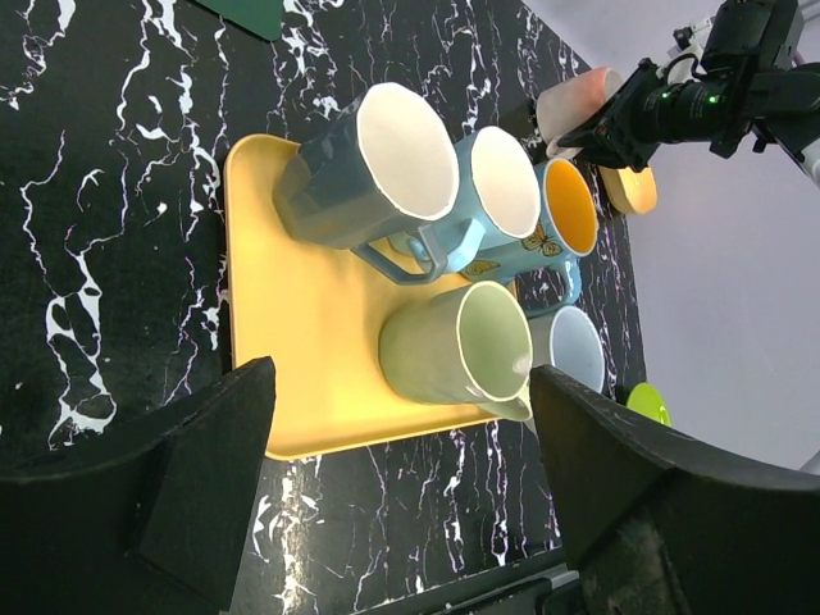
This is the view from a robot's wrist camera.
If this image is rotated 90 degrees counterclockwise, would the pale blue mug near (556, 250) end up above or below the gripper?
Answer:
above
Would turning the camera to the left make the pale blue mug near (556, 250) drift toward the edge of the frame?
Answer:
yes
